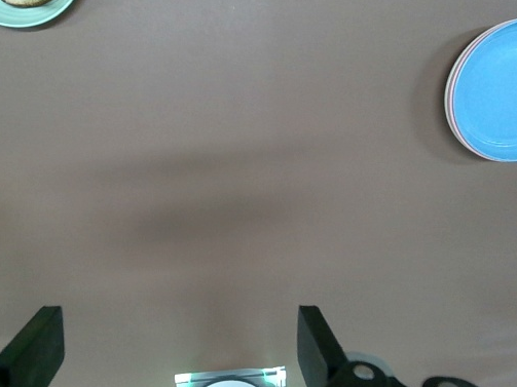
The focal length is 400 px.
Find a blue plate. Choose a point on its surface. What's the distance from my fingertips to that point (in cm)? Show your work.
Where the fingertips would meet: pixel (181, 315), depth ≈ 16.4 cm
Blue plate: pixel (500, 87), depth ≈ 57.0 cm
Ahead = object depth - fingertip depth = 57.0 - 16.4 = 40.6 cm
Right of the fingertips ≈ 43.4 cm
Down from the fingertips ≈ -17.4 cm
Total distance = √(ahead² + right² + down²) = √(40.6² + 43.4² + (-17.4)²) = 61.9 cm
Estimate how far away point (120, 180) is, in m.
0.603
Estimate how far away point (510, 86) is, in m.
0.571
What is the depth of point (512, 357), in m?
0.695
